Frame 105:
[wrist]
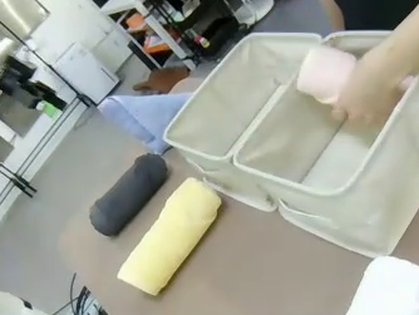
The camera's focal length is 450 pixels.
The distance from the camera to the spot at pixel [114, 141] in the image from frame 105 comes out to 12 ft.
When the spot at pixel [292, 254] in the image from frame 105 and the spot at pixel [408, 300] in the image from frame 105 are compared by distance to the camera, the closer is the spot at pixel [408, 300] in the image from frame 105.
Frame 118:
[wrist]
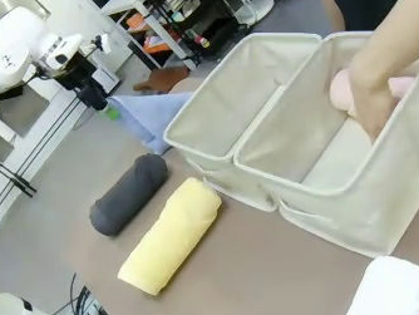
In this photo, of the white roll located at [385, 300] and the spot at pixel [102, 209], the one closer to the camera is the white roll located at [385, 300].
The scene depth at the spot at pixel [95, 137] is 13 ft.
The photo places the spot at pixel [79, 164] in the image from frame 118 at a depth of 12 ft.
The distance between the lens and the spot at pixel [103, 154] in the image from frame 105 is 12 ft.
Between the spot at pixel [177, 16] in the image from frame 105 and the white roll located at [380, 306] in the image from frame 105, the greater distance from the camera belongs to the spot at pixel [177, 16] in the image from frame 105.
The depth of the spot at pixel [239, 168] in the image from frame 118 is 2 ft.
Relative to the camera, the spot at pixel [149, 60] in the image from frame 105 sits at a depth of 13 ft.
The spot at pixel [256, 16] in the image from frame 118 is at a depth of 11 ft.
